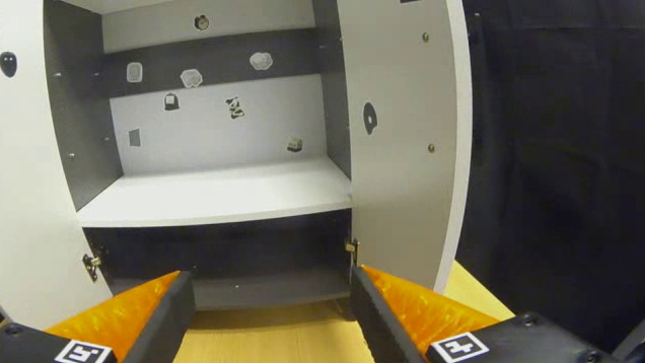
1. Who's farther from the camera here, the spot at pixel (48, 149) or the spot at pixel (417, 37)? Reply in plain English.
The spot at pixel (48, 149) is farther.
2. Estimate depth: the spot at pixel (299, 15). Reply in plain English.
Roughly 631 mm.
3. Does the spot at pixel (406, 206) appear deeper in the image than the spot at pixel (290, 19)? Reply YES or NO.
NO
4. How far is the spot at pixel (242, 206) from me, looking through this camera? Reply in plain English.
Its depth is about 528 mm.
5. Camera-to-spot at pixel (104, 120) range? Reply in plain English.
581 mm.
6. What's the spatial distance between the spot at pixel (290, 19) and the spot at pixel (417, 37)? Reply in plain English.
Just about 501 mm.
